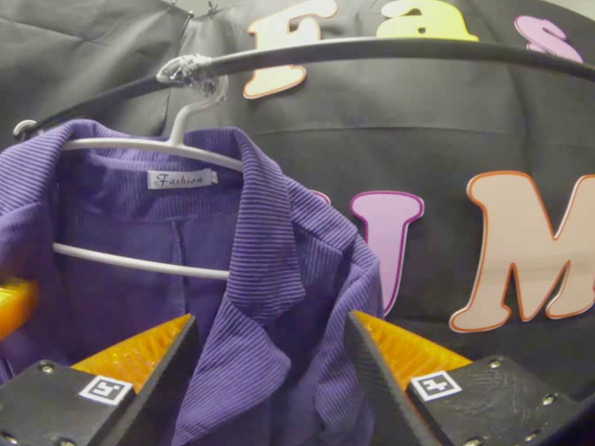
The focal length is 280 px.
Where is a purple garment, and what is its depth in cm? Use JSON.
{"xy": [262, 394], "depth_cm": 16.0}
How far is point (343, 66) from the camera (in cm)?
54.2
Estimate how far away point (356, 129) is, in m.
0.505
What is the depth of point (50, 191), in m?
0.156
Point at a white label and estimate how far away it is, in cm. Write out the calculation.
Location: (160, 178)
Edges: (148, 180), (217, 177)
Apparent size = sqrt((217 - 148)^2 + (180 - 177)^2) = 69 px
True size ≈ 5.4 cm
Depth = focal length * true size / apparent size = 280 * 5.4 / 69 = 21.9 cm
